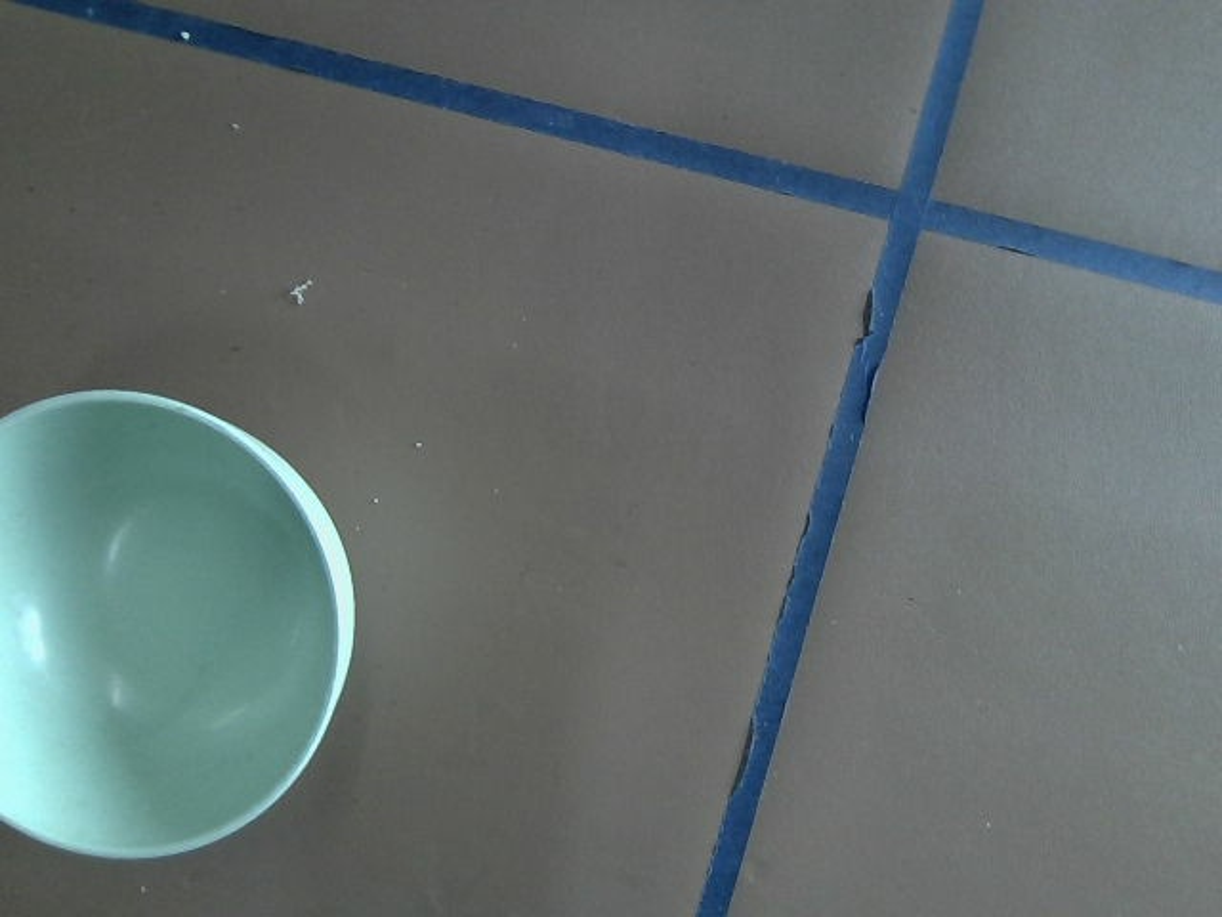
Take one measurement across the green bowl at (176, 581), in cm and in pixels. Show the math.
True size ≈ 12.9 cm
Edges: (176, 402), (176, 851)
Size in pixels = 851 − 402 = 449 px
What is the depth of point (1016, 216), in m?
0.287
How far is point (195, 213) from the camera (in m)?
0.301
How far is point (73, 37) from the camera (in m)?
0.300
